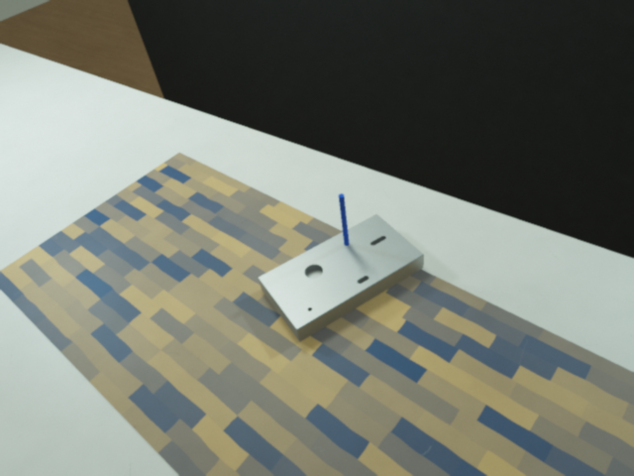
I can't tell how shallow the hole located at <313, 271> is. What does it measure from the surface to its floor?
around 0.3 inches
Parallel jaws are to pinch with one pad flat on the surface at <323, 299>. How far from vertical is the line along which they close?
around 0°
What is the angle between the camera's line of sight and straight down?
around 45°
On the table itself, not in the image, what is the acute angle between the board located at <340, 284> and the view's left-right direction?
around 32°
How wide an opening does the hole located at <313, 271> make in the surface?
around 0.7 inches
